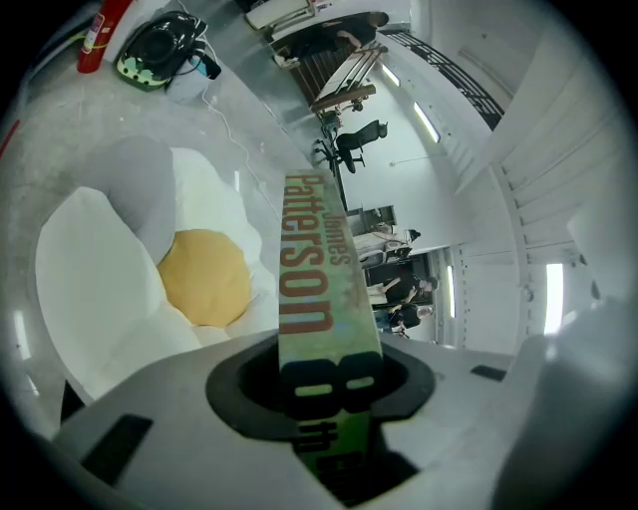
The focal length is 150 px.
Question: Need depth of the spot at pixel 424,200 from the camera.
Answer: 2.671 meters

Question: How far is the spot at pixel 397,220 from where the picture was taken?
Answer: 2.869 meters

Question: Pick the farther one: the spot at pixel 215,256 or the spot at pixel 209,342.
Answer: the spot at pixel 215,256

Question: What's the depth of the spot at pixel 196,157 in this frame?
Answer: 0.366 meters

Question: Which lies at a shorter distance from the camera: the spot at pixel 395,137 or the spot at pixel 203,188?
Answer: the spot at pixel 203,188

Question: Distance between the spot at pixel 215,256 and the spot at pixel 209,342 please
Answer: 0.310 meters

